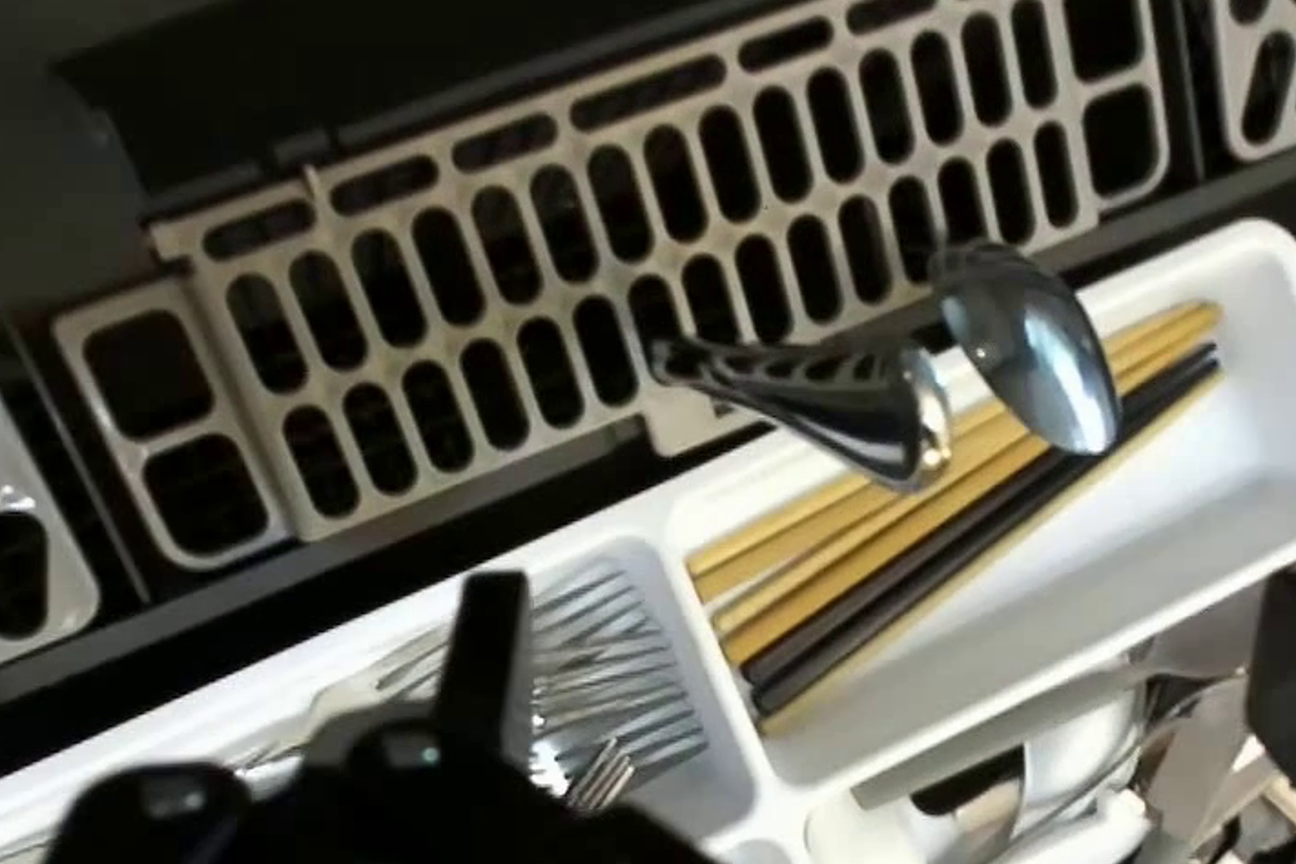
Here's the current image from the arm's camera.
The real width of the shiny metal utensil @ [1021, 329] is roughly 2 centimeters.
